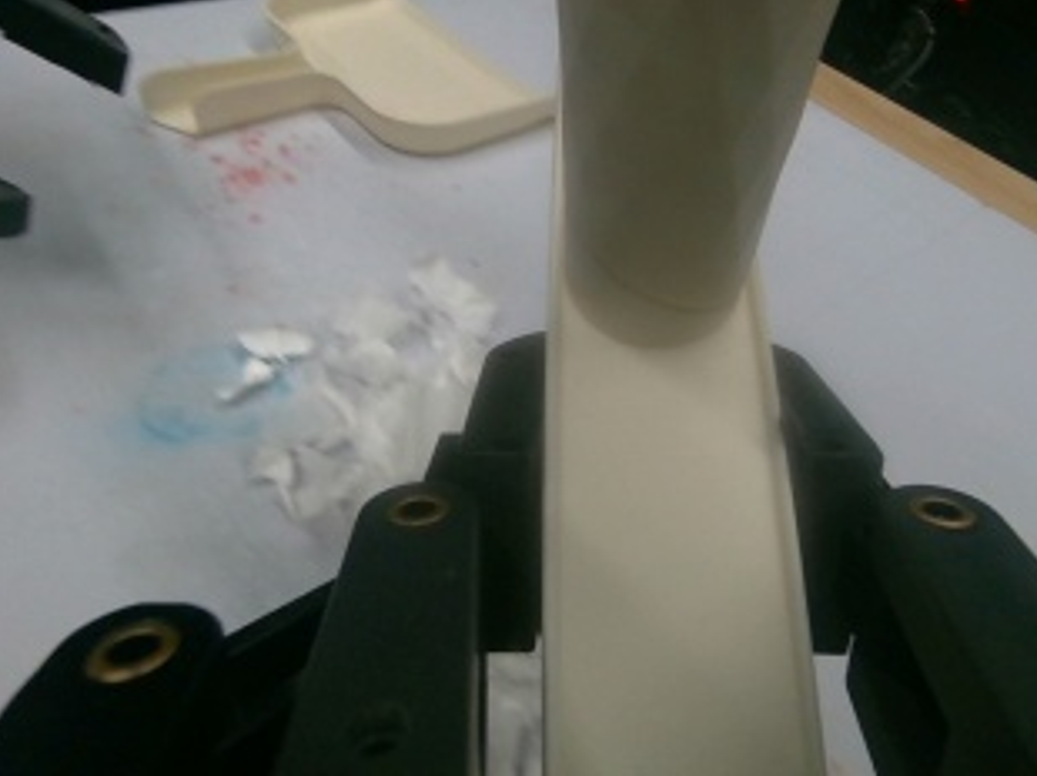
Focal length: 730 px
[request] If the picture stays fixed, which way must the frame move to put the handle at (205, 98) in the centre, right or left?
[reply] left
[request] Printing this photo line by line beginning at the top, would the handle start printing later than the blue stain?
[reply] no
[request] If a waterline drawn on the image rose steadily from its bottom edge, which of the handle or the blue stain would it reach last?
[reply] the handle
